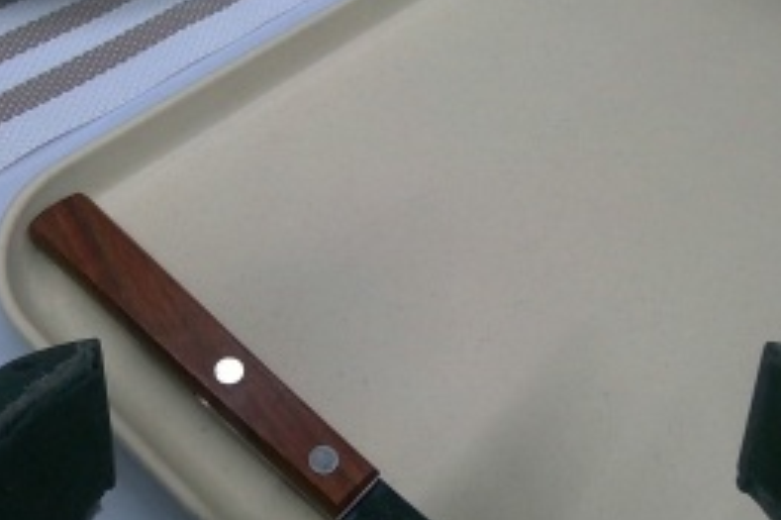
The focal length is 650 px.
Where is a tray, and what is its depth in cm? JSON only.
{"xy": [562, 179], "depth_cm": 19.1}
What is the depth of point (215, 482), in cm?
13.5
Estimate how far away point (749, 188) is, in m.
0.200
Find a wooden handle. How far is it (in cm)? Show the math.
Pixel: (72, 230)
Endpoints: (183, 373), (225, 327)
Size in the image = √((225 − 183)² + (373 − 327)²) = 62 px
True size ≈ 1.3 cm
Depth = focal length × true size ÷ size in the image = 650 × 1.3 ÷ 62 = 13.6 cm
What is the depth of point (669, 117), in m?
0.212
